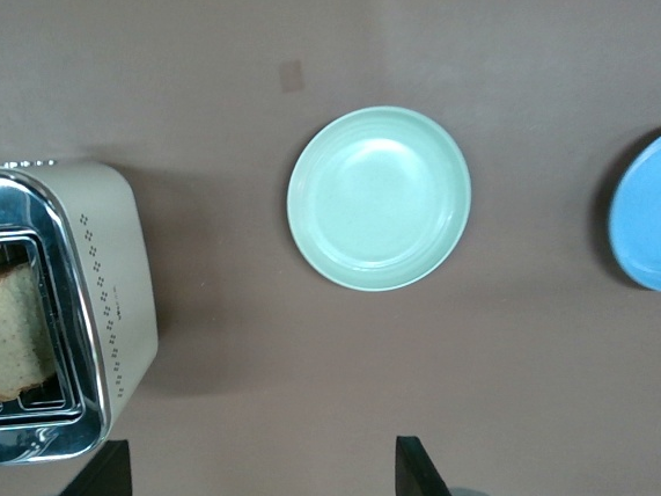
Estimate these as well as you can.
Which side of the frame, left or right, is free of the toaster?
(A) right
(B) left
(A) right
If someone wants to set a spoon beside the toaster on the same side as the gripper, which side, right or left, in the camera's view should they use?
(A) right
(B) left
(A) right
